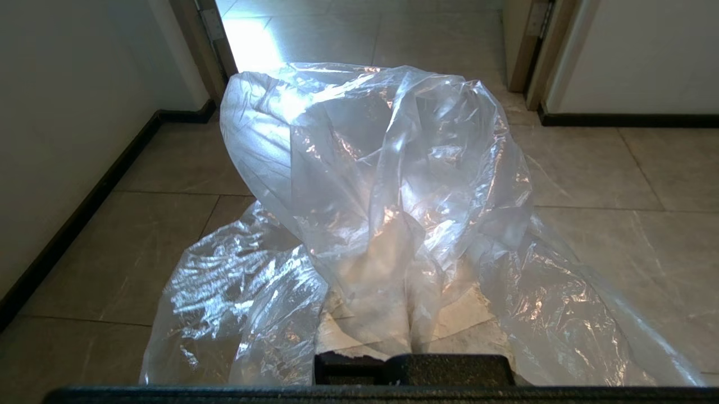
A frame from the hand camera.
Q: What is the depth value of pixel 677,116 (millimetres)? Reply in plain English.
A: The camera sees pixel 677,116 at a depth of 1138 mm.
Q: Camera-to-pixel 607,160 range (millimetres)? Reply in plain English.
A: Relative to the camera, pixel 607,160 sits at a depth of 1080 mm.
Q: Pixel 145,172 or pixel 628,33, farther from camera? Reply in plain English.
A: Of pixel 145,172 and pixel 628,33, the more remote from the camera is pixel 145,172.
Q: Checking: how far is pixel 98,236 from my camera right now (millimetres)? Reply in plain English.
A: From where the picture was taken, pixel 98,236 is about 1011 mm away.
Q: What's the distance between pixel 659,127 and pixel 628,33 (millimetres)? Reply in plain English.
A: The estimated distance from pixel 628,33 to pixel 659,127 is 371 mm.
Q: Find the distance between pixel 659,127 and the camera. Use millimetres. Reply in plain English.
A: The estimated depth of pixel 659,127 from the camera is 1166 mm.
